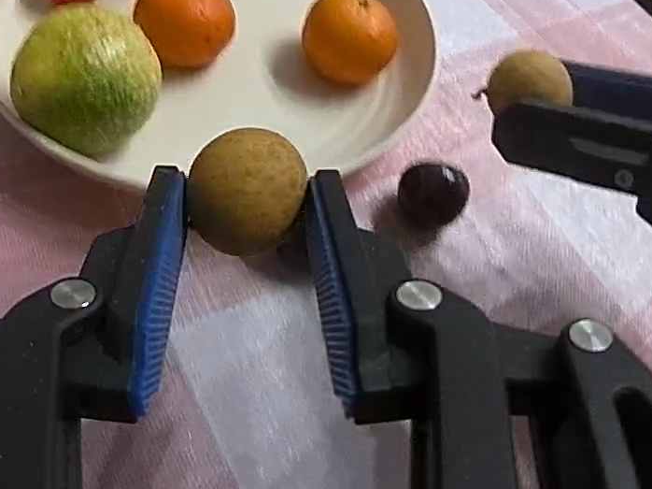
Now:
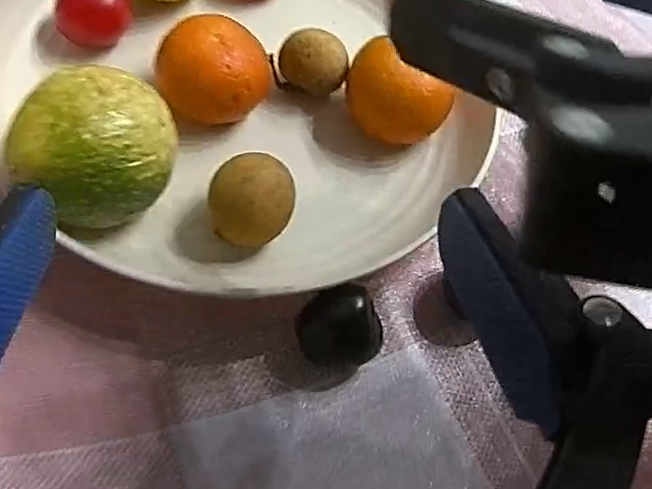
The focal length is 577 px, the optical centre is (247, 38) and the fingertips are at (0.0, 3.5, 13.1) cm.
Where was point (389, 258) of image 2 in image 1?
[346, 173]
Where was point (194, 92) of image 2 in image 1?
[172, 35]
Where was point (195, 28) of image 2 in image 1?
out of view
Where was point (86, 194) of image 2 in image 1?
[89, 111]
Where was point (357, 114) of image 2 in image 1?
[312, 57]
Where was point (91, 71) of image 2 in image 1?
[87, 8]
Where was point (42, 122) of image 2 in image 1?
[49, 48]
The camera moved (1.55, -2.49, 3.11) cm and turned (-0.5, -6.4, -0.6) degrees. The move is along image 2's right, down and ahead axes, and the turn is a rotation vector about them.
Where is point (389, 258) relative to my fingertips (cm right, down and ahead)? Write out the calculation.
Match in image 1: (346, 173)
Lens distortion: too large to triangulate
Depth ≈ 17.3 cm
Right of the camera ≈ 4.6 cm
Down from the camera ≈ 7.1 cm
From the fingertips = (right, down, depth) - fingertips = (4.6, 7.1, 17.3) - (0.0, 3.5, 13.1) = (4.6, 3.6, 4.2) cm
Between the fingers? no
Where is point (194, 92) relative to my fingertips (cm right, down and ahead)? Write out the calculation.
Match in image 1: (172, 35)
Lens distortion: small
With the camera's turn undone = (172, 35) rotated by (0.5, 6.4, 0.6) degrees = (237, 30)
Disparity in y = 30 - 92 = -62 px
Pixels from centre = 30 - 38 = -8 px
Depth = (focal length × move down - pixels from centre × move ahead) / disparity = (577 × (-2.49) - (-8) × 3.11) / (-62) = (-1436.73 - (-24.88)) / (-62) = -1411.85 / (-62) = 22.8 cm
Right of the camera = (x - centre x) × depth / focal length = (194 - 247) × 22.8 / 577 = -2.1 cm
Down from the camera = (y - centre y) × depth / focal length = (92 - 38) × 22.8 / 577 = 2.1 cm
From the fingertips = (right, down, depth) - fingertips = (-2.1, 2.1, 22.8) - (0.0, 3.5, 13.1) = (-2.1, -1.4, 9.7) cm
Between the fingers? no
